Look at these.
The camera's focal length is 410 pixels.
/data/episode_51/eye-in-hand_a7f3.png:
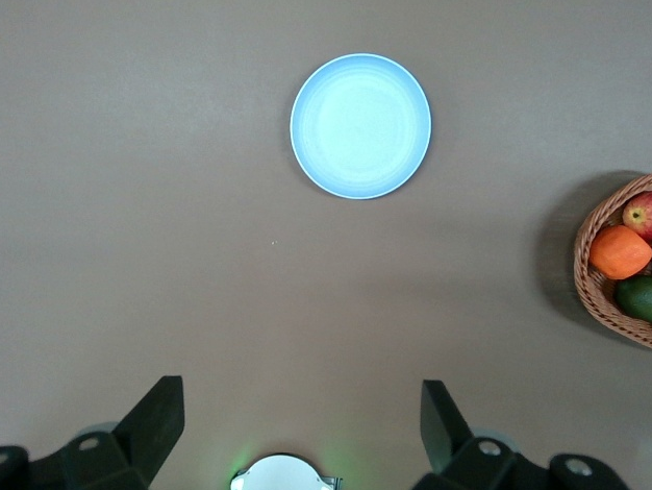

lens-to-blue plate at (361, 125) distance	0.586 m.
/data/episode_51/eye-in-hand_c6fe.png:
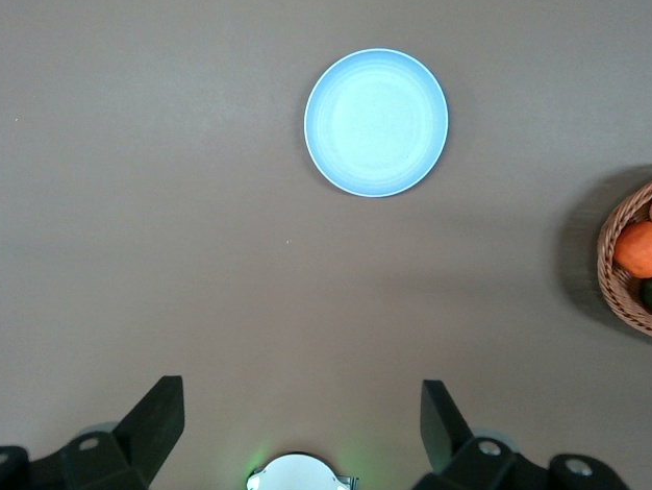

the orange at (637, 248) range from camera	0.528 m.
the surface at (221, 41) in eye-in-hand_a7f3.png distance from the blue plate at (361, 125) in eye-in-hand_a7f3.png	0.232 m.
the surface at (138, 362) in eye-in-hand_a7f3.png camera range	0.692 m.
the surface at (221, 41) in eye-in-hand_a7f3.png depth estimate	0.574 m.
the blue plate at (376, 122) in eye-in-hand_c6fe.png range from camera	0.577 m.
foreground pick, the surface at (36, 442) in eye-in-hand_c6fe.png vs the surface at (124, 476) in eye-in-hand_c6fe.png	The surface at (124, 476) in eye-in-hand_c6fe.png.
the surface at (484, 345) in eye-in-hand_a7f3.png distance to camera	0.665 m.
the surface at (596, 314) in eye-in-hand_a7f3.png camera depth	0.585 m.
